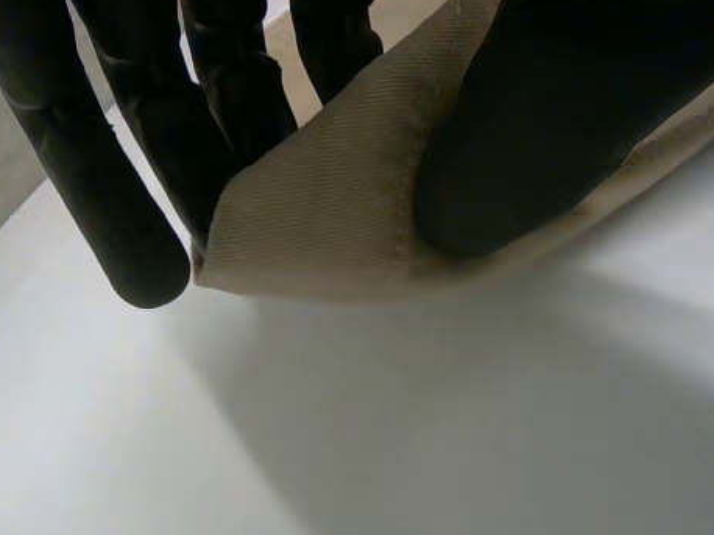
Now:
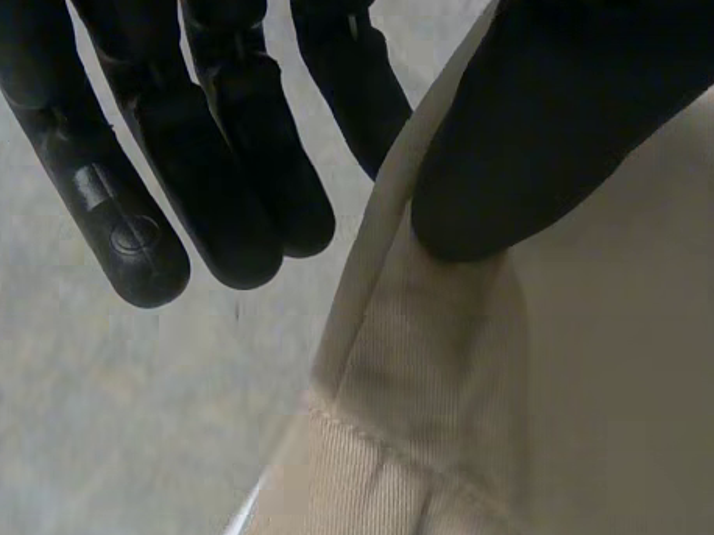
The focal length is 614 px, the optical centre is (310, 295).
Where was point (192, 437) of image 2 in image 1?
out of view
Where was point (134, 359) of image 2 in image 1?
out of view
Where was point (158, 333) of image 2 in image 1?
out of view
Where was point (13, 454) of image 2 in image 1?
out of view
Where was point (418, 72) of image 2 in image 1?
out of view
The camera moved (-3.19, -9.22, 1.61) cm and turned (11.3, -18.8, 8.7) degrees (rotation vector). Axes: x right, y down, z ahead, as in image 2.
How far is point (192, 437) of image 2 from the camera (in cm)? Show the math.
In image 1: out of view, so can't triangulate
Depth ≈ 52.8 cm
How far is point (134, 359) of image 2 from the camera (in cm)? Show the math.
In image 1: out of view, so can't triangulate
Depth ≈ 51.0 cm
